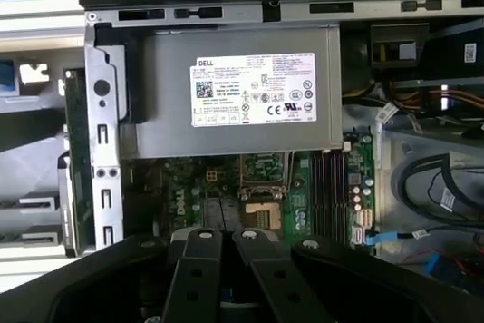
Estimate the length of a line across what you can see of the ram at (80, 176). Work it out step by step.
Physical size ≈ 15.9 cm
Endpoints: (73, 69), (85, 247)
Size in pixels = √((85 − 73)² + (247 − 69)²) = 178 px
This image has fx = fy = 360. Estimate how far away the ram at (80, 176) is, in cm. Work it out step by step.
Distance from the camera = focal length × physical size ÷ size in pixels = 360 × 15.9 ÷ 178 = 32.2 cm
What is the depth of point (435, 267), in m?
0.35
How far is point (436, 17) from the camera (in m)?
0.22
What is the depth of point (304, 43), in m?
0.22
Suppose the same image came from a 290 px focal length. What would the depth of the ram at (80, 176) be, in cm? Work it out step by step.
Distance from the camera = focal length × physical size ÷ size in pixels = 290 × 15.9 ÷ 178 = 25.9 cm
